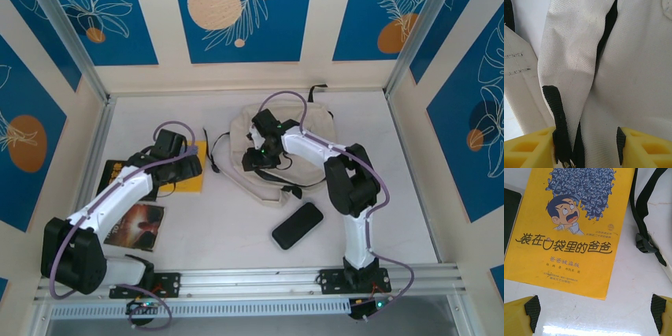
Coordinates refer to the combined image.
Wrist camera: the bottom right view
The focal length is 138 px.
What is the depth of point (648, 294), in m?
0.226
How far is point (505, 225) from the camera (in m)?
0.176
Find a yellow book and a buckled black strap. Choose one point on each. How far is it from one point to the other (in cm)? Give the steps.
Yellow book: pixel (572, 238), depth ≈ 19.1 cm
Buckled black strap: pixel (645, 243), depth ≈ 19.1 cm
Offset across the image ≈ 10.2 cm
Depth offset = 19.1 - 19.1 = 0.0 cm
Total distance = √(offset across the image² + depth offset²) = √(10.2² + 0.0²) = 10.2 cm
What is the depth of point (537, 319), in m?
0.092
